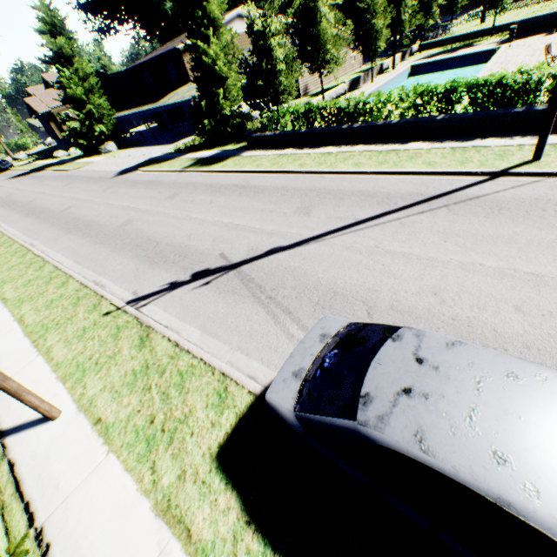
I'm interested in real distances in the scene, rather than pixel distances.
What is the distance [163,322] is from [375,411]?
5631 mm

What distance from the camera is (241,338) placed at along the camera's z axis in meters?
5.76

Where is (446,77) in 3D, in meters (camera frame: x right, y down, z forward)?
(16.48, -19.71, 27.25)

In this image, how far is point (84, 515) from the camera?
3.84 meters

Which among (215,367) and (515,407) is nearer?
(515,407)

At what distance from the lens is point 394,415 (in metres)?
2.44

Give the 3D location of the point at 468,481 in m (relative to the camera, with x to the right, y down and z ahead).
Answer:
(1.36, 1.46, 2.00)

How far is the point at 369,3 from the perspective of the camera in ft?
73.3

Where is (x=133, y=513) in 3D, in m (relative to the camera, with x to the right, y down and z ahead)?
(-1.93, 3.14, 3.71)

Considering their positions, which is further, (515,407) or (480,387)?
(480,387)

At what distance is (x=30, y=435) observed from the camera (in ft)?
16.6

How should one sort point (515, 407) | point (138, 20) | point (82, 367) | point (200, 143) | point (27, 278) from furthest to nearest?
1. point (138, 20)
2. point (200, 143)
3. point (27, 278)
4. point (82, 367)
5. point (515, 407)

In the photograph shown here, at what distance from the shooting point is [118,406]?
5066 mm

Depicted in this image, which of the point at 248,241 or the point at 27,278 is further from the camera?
the point at 27,278

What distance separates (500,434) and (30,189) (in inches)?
1428

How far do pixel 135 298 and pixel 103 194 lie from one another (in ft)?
45.4

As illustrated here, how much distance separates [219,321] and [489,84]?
12.6 meters

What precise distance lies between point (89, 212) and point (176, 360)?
14177 millimetres

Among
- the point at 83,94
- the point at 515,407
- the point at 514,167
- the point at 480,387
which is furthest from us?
the point at 83,94

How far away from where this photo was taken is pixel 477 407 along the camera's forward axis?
231 centimetres

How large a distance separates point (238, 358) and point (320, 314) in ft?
6.13

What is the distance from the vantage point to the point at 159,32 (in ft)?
169

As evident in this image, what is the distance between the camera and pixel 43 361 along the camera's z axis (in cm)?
655
